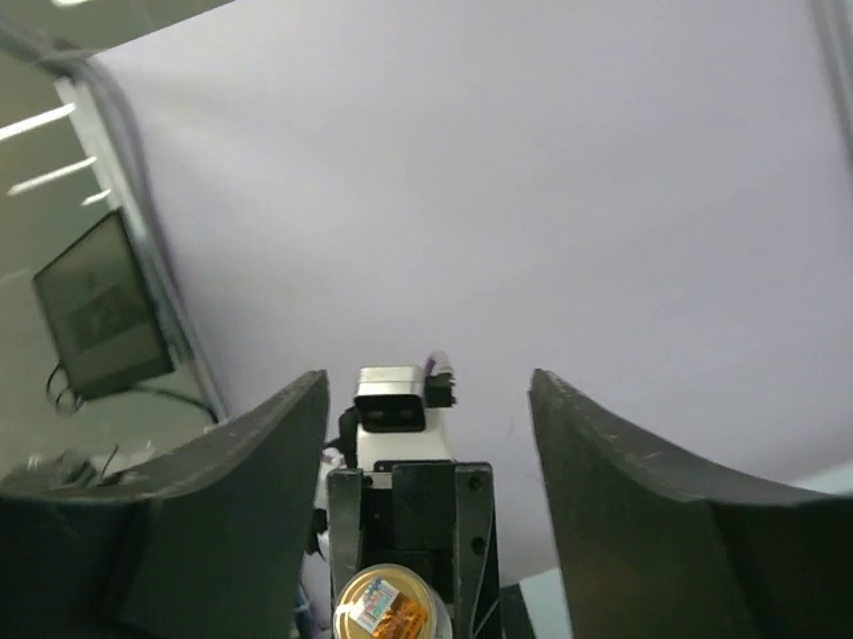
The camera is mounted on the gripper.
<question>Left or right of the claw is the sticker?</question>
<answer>left</answer>
